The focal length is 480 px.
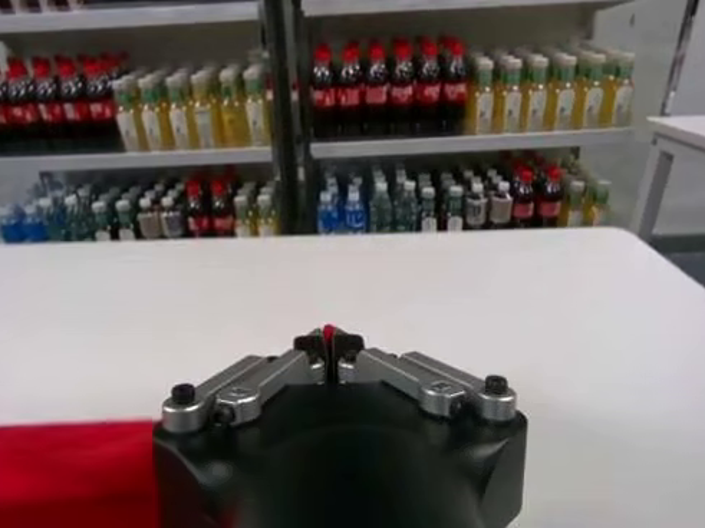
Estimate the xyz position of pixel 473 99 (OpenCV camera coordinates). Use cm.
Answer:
(32.4, -44.2, 129.3)

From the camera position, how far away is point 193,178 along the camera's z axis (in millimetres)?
1540

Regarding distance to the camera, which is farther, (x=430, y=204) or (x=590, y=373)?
(x=430, y=204)

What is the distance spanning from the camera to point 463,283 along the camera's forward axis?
1.621ft

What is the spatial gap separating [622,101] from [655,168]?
0.784ft

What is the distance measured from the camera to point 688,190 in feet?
6.794

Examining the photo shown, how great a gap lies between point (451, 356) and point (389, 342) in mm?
54

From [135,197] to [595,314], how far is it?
4.584 feet

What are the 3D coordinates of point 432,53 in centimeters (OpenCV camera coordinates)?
(21.2, -55.6, 126.8)

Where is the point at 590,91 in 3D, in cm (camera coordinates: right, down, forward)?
(63.3, -45.9, 127.8)

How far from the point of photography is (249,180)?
1551 millimetres

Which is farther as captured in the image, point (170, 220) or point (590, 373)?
point (170, 220)

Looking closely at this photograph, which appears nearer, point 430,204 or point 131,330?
point 131,330

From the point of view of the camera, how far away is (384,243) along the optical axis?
22.95 inches

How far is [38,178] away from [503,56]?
156.0 centimetres

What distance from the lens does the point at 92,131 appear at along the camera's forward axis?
1.323m

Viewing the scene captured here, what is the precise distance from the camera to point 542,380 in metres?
0.363

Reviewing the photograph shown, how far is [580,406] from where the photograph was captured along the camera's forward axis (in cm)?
33.9

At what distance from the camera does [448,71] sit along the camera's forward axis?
1272 mm

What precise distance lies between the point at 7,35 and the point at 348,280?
5.356 feet

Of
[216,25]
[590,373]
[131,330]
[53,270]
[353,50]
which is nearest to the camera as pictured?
[590,373]

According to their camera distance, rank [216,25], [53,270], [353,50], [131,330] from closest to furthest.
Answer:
[131,330] → [53,270] → [353,50] → [216,25]

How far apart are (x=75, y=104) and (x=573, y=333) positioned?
1.380 metres
